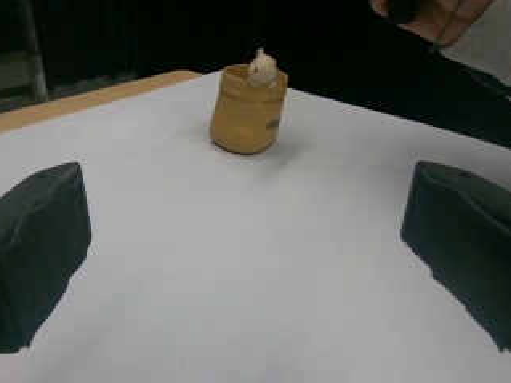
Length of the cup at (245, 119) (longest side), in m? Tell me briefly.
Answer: Physically, the cup at (245, 119) is about 0.104 m in length.
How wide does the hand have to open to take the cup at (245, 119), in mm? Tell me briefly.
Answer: To grasp the cup at (245, 119), the gripper must open about 70 mm.
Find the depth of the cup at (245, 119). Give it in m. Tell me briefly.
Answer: In camera coordinates, the cup at (245, 119) has a depth of 0.356 m.
